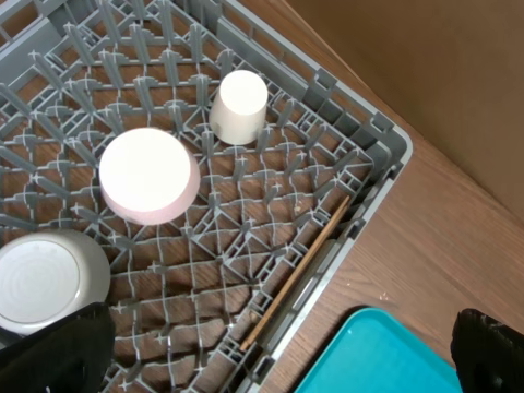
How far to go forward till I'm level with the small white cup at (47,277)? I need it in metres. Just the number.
0.209
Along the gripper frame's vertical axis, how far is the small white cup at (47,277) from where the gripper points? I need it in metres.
down: 0.155
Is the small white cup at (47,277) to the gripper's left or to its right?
left
